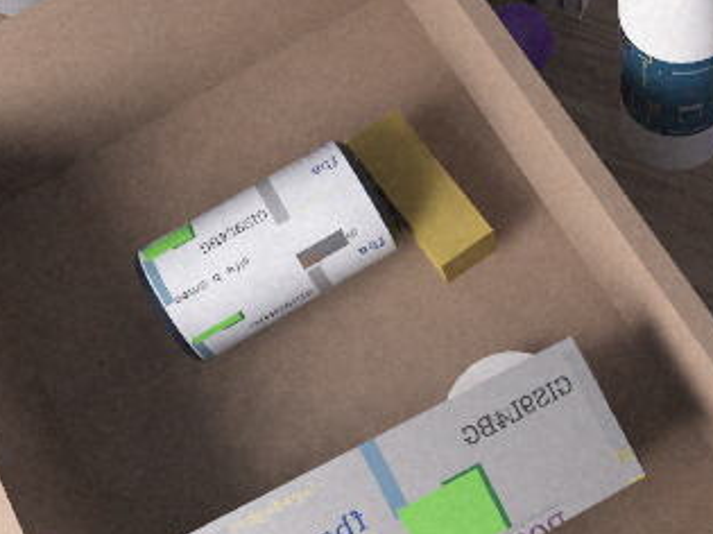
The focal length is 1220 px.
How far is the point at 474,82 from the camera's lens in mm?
659

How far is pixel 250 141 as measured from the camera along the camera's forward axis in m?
0.712

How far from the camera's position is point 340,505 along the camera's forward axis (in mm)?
510

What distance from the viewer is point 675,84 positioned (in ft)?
1.866

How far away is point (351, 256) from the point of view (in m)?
0.625
